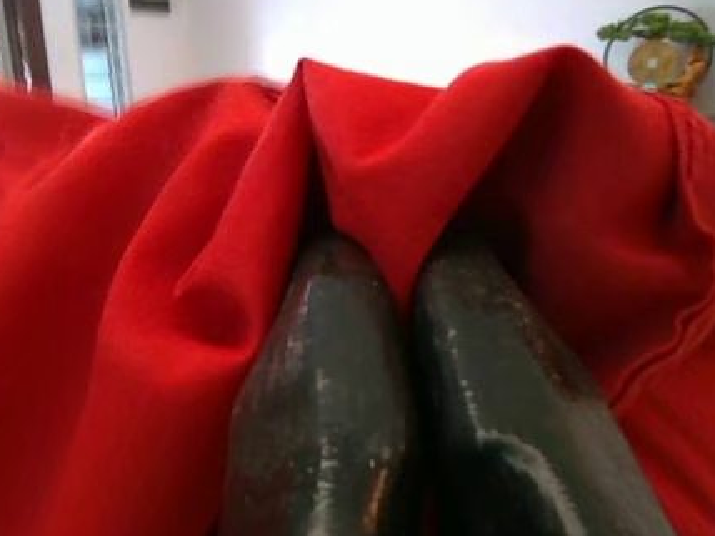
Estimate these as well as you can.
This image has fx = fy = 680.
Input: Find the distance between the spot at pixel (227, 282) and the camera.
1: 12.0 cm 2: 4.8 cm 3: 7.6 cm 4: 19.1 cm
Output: 3: 7.6 cm
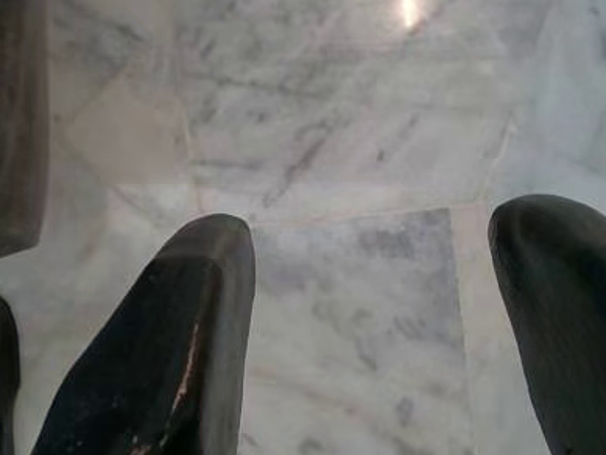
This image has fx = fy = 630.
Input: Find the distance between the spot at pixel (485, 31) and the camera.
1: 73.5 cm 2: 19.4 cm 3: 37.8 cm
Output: 1: 73.5 cm
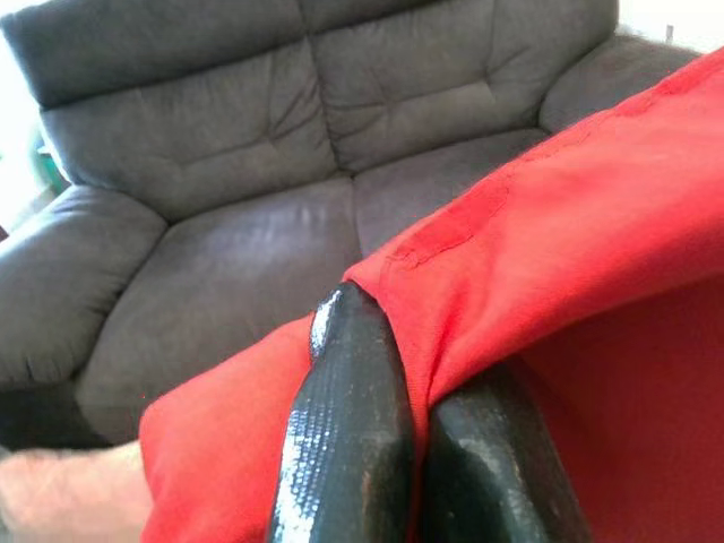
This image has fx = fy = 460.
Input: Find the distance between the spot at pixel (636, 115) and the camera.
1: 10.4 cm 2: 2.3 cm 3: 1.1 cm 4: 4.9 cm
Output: 1: 10.4 cm
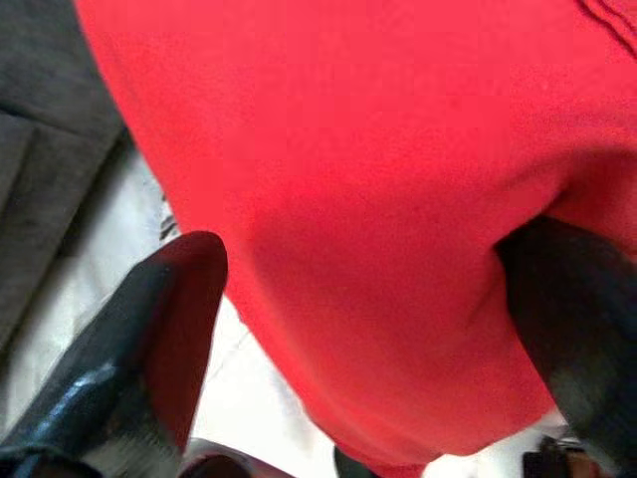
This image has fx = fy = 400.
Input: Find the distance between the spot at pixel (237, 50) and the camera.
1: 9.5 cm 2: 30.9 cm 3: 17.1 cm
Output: 1: 9.5 cm
